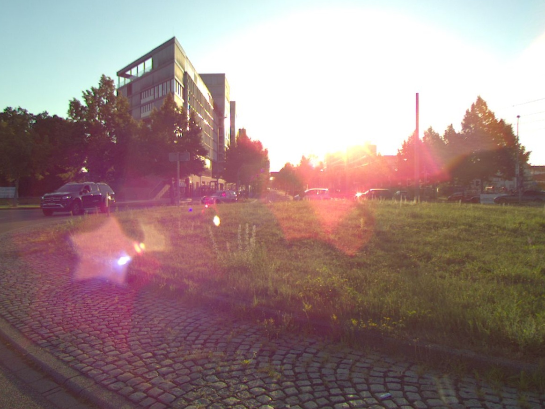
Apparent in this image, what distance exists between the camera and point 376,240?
10.0m

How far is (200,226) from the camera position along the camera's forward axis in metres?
13.6

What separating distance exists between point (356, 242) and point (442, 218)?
644 cm

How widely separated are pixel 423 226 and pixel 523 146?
217 ft

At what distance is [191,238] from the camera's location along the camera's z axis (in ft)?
35.2

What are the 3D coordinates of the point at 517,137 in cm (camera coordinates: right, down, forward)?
(2973, -802, 5909)

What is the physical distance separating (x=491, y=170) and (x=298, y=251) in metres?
67.5

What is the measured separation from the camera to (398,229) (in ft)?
39.5

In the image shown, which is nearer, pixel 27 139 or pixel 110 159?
pixel 27 139

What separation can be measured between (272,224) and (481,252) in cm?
619

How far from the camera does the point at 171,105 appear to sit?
54155mm

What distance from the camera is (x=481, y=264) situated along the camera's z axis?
711cm

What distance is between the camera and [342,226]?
13019 mm

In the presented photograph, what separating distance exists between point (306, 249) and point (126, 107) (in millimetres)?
43108

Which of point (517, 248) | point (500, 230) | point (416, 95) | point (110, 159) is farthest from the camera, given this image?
point (110, 159)

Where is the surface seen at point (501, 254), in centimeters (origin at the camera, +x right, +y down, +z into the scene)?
(387, 80, 832)

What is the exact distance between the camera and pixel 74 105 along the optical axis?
152 ft

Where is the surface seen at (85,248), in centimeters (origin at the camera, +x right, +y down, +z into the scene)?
(-384, 87, 936)

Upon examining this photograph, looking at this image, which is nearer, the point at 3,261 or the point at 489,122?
the point at 3,261

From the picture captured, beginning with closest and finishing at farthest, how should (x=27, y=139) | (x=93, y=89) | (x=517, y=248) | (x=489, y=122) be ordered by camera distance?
(x=517, y=248)
(x=27, y=139)
(x=93, y=89)
(x=489, y=122)

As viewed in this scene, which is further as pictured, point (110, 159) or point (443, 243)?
point (110, 159)

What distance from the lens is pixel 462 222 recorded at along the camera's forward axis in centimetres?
1308

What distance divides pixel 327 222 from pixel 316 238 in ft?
11.3
